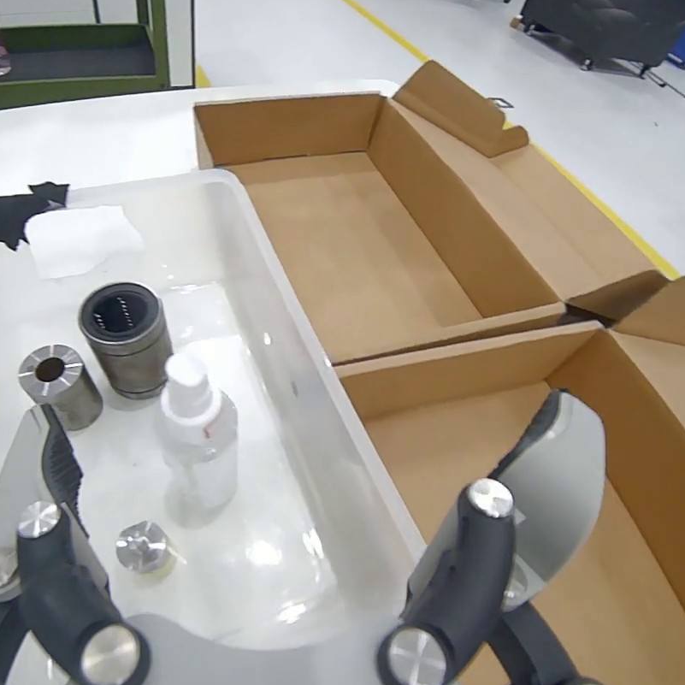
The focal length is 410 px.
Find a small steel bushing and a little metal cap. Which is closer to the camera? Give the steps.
Small steel bushing: at (59, 387), depth ≈ 24.5 cm
Little metal cap: at (144, 545), depth ≈ 20.5 cm
Depths: 20.5 < 24.5
Closer to the camera: little metal cap
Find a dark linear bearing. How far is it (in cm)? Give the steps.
Location: (126, 338)
Opposite edges: (96, 358), (166, 321)
Apparent size = sqrt((166 - 96)^2 + (358 - 321)^2) = 79 px
Physical size ≈ 4.8 cm
Distance = focal length * physical size / apparent size = 410 * 4.8 / 79 = 24.9 cm
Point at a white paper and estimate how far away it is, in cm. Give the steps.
Location: (77, 238)
Opposite edges: (32, 254), (129, 221)
Apparent size = sqrt((129 - 32)^2 + (254 - 221)^2) = 102 px
Physical size ≈ 7.1 cm
Distance = focal length * physical size / apparent size = 410 * 7.1 / 102 = 28.5 cm
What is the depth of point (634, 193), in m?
1.797
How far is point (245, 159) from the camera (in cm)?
45.4
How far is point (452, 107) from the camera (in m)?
0.474
